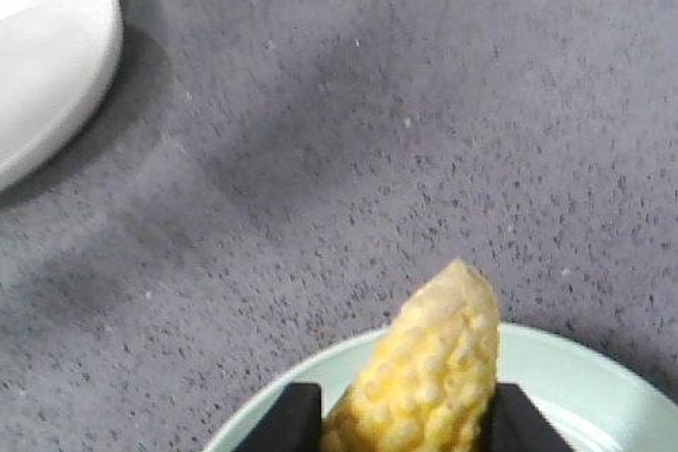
[request] Turn this picture through a half turn: is the plate at 632,434 then on the left or right of it? Format: JSON
[reply] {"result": "left"}
[request] Suppose the image were accidentally flipped top-to-bottom. On which side of centre would the white dish at 38,20 then be, right or left? Format: JSON
[reply] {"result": "left"}
